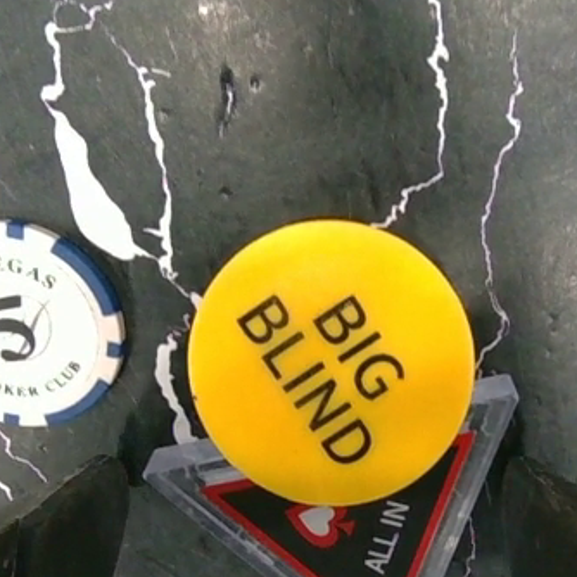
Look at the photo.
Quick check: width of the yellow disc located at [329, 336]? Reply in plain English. It measures about 1.9 in.
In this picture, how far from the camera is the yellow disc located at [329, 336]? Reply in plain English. Approximately 5.0 in.
